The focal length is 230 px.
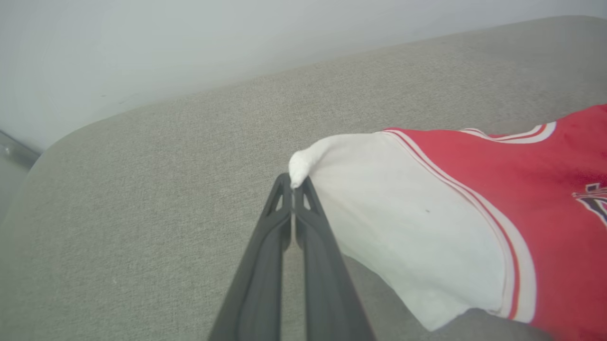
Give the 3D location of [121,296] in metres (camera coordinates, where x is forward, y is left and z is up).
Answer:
(0.193, 0.158, -0.116)

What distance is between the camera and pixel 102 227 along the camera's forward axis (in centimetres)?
23.4

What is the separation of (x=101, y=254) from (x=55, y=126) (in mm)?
528

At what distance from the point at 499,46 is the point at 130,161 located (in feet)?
1.841

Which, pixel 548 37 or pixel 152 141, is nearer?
pixel 152 141

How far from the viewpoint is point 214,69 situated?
51.3cm

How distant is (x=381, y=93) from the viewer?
304mm

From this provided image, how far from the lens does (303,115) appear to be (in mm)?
293

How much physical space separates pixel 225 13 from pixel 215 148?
1.033 ft

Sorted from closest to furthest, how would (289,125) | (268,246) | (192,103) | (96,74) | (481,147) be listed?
(268,246) → (481,147) → (289,125) → (192,103) → (96,74)

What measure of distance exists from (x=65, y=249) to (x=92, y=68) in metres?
0.399

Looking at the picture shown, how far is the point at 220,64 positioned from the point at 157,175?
337mm

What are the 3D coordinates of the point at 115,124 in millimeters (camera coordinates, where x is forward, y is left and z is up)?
(348, 288, 61)

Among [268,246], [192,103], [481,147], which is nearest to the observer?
[268,246]

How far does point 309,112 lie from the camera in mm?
295

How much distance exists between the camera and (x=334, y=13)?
483 mm

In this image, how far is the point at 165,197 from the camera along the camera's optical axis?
0.245m

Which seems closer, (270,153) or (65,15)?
(270,153)

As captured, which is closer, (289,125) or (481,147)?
(481,147)

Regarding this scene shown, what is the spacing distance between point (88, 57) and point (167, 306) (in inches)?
19.99

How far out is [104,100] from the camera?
19.87 inches

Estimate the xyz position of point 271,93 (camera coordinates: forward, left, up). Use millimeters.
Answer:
(336, 45, 102)

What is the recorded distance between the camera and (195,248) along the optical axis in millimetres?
209
